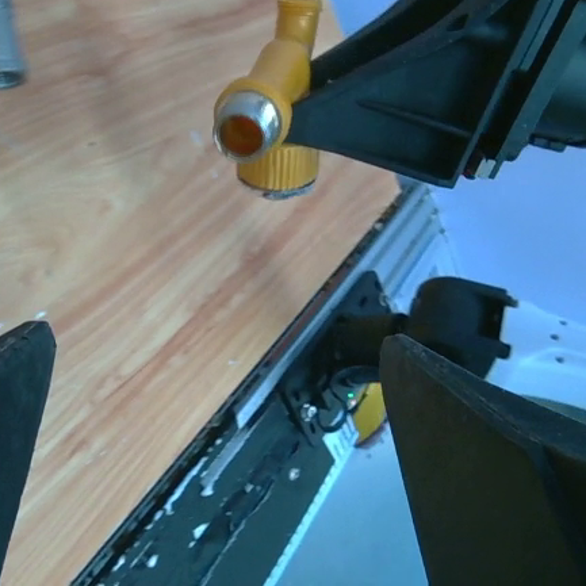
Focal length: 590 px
In the pointing direction, the distance still to close between the jaws and the fitting at column 252, row 106 is 10.2 centimetres.
Aligning the TCP with the fitting at column 252, row 106 requires a shift to the right.
